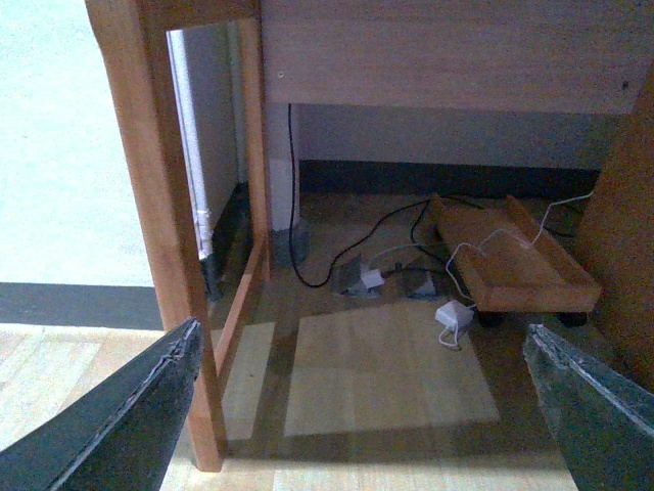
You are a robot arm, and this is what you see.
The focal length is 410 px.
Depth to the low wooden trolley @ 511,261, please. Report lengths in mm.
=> 916 millimeters.
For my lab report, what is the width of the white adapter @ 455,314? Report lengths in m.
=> 0.062 meters.
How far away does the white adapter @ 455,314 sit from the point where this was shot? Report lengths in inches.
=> 34.5 inches.
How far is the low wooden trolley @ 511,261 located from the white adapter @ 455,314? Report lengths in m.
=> 0.184 meters.
